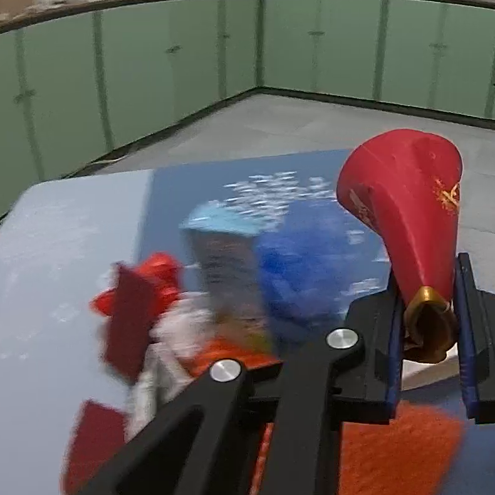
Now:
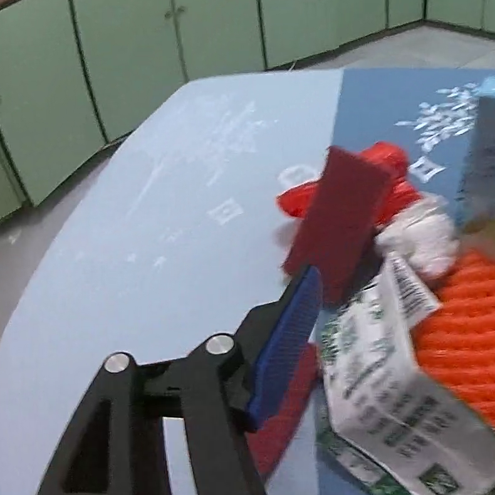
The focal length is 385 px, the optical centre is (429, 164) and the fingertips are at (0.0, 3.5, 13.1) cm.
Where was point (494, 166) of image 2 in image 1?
[214, 275]
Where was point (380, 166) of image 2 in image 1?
[149, 278]
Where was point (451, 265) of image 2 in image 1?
[200, 350]
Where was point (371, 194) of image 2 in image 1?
[145, 300]
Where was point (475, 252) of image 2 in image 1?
[218, 339]
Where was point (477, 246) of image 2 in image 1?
[222, 333]
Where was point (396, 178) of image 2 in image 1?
[164, 284]
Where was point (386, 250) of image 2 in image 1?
[154, 344]
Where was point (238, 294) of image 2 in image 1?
[76, 380]
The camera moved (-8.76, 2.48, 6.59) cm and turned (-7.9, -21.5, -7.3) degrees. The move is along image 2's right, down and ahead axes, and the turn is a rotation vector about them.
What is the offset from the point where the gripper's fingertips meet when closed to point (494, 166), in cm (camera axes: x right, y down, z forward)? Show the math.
In image 1: (214, 275)
Lens distortion: too large to triangulate
Depth ~ 19.0 cm
Right of the camera = (x - centre x) * depth / focal length = (494 - 429) * 19.0 / 385 = 3.2 cm
Down from the camera = (y - centre y) * depth / focal length = (166 - 164) * 19.0 / 385 = 0.1 cm
From the fingertips = (right, down, depth) - fingertips = (3.2, 0.1, 19.0) - (0.0, 3.5, 13.1) = (3.2, -3.4, 5.9) cm
Between the fingers? no
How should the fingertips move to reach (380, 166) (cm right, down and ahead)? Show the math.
In image 1: (149, 278)
Lens distortion: too large to triangulate
Depth ~ 21.3 cm
Right of the camera = (x - centre x) * depth / focal length = (380 - 429) * 21.3 / 385 = -2.7 cm
Down from the camera = (y - centre y) * depth / focal length = (166 - 164) * 21.3 / 385 = 0.1 cm
From the fingertips = (right, down, depth) - fingertips = (-2.7, 0.1, 21.3) - (0.0, 3.5, 13.1) = (-2.7, -3.4, 8.2) cm
Between the fingers? no
